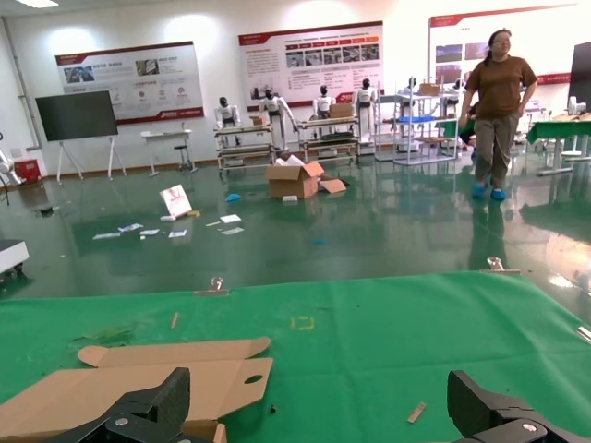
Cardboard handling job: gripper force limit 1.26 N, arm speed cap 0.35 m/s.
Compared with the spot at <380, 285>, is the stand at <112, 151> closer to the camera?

No.

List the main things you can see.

A green-covered table, flattened cardboard, two black grippers, a person, humanoid robots, a screen on legs, wall posters, and a box with litter on the floor.

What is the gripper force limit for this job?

1.26 N

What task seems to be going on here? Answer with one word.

Unboxing

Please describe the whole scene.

A green-covered work surface with a piece of cut cardboard fills the foreground, with black gripper parts at the bottom edge. Behind it is a large room with a shiny green floor, scattered papers and an open cardboard box. A person in a brown top stands on the right, and humanoid robots and shelves line the back wall under large posters.

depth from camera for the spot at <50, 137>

6.48 m from the camera.

